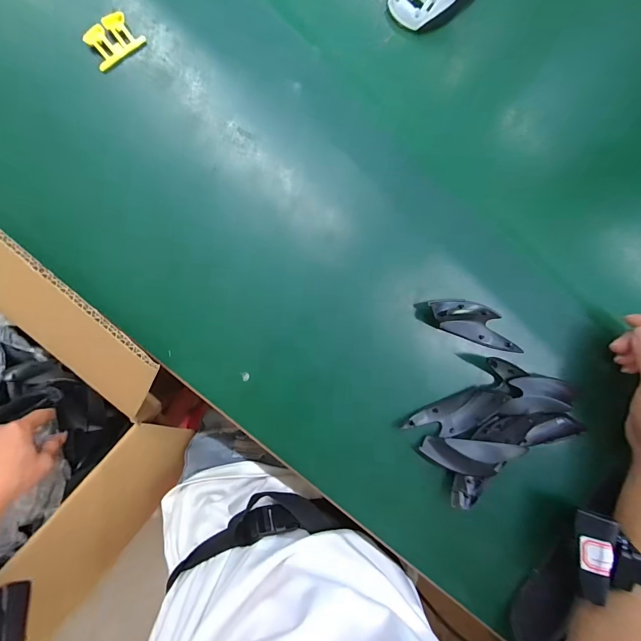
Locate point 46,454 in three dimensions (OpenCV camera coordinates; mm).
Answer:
(-319, 156, 403)

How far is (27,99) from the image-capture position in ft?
1.10

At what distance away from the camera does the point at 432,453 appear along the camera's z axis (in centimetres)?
31.4

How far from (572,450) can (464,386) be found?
0.417 feet

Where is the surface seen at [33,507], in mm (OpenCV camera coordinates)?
(-345, 224, 415)

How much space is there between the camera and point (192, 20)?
1.213 feet

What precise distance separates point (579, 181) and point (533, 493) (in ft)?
2.88

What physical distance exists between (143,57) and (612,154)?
90.0cm

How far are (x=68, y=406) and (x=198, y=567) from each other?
0.916 feet

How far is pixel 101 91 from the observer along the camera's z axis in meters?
0.37

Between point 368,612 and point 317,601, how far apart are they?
4.2 centimetres

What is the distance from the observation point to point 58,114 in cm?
35.4

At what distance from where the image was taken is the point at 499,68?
77.2 cm

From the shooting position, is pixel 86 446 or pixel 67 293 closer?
pixel 67 293

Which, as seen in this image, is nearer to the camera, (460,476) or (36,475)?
(460,476)

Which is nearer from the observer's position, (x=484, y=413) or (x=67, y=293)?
(x=67, y=293)

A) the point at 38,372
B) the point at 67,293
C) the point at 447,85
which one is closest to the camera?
the point at 67,293

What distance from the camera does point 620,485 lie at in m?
0.34

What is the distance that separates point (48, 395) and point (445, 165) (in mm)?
1008

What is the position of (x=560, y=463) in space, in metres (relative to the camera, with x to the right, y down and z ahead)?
(0.236, 0.141, 0.341)

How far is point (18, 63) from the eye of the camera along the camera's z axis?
0.32m

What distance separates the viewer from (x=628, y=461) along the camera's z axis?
1.095ft

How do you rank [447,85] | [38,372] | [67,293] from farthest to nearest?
1. [447,85]
2. [38,372]
3. [67,293]
